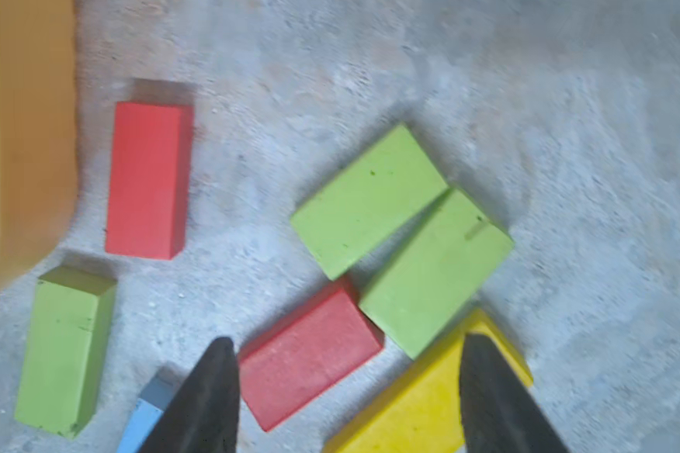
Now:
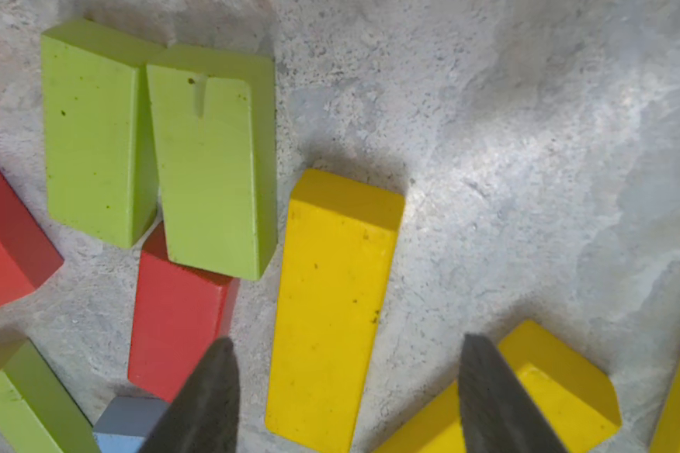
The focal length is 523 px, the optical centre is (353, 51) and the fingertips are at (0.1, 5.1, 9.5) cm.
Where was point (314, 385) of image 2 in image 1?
out of view
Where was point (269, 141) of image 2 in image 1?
[479, 278]
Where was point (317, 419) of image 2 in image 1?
out of view
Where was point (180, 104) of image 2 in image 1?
[459, 224]
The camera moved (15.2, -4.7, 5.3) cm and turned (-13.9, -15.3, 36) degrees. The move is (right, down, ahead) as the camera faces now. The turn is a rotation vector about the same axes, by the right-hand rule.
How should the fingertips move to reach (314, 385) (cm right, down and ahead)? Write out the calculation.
Same point in image 1: out of view, so can't triangulate
Depth ≈ 16.1 cm
Right of the camera ≈ -1.2 cm
Down from the camera ≈ 9.6 cm
Offset = (right, down, depth) - fingertips = (-1.2, 9.6, 16.1) - (0.1, 5.1, 9.5) = (-1.3, 4.5, 6.6) cm
Would the fingertips close on that exact spot? no
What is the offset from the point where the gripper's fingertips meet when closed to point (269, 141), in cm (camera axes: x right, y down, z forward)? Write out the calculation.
Same point in image 1: (479, 278)
Lens distortion: small
With the camera's turn undone = (479, 278) rotated by (13.9, 15.3, -36) degrees = (705, -2)
Disparity in x = 705 - 269 = 436 px
Pixels from centre = 705 - 353 = 352 px
Depth = (focal length × move right - pixels from centre × move ahead) / disparity = (523 × 15.2 - 352 × 5.3) / 436 = (7949.6 - 1865.6) / 436 = 6084 / 436 = 14.0 cm
Right of the camera ≈ -2.2 cm
Down from the camera ≈ 2.2 cm
Offset = (right, down, depth) - fingertips = (-2.2, 2.2, 14.0) - (0.1, 5.1, 9.5) = (-2.3, -2.9, 4.5) cm
Would the fingertips close on that exact spot? no
